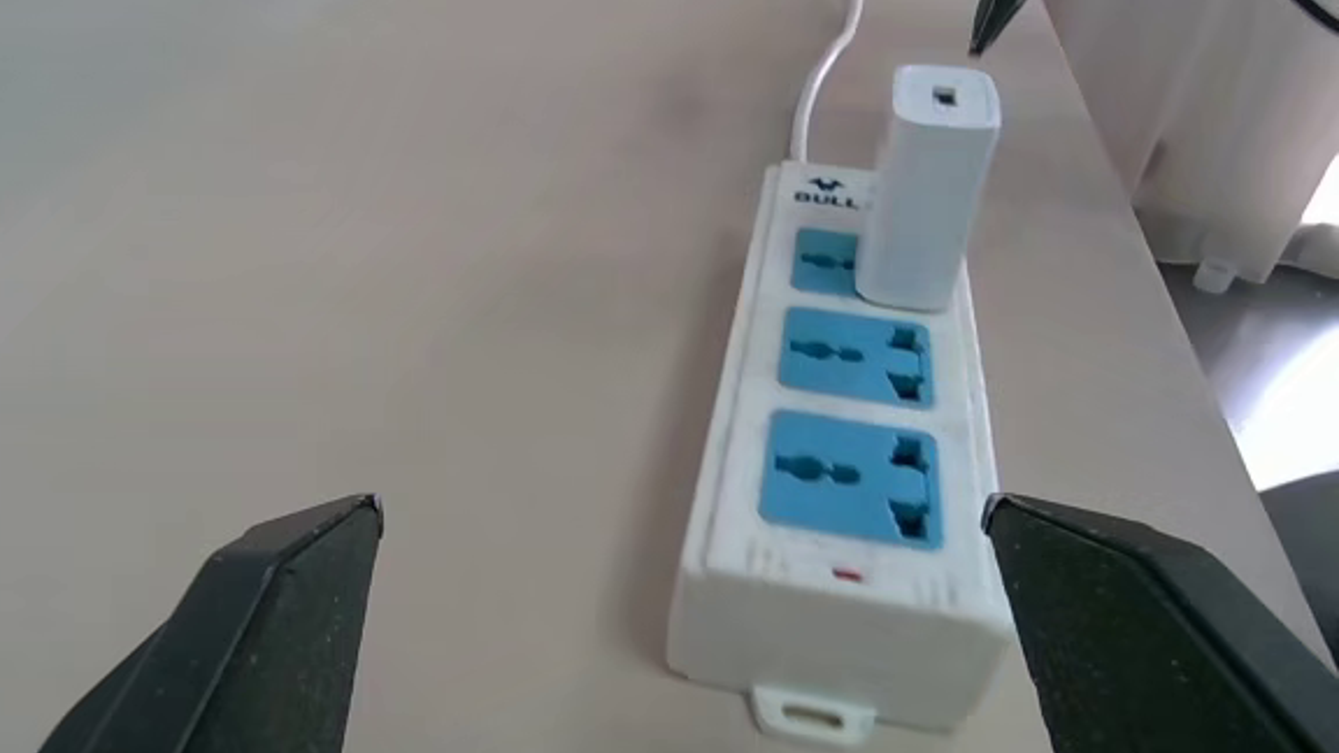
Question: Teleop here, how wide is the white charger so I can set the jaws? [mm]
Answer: 22

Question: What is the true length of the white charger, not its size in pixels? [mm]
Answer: 55

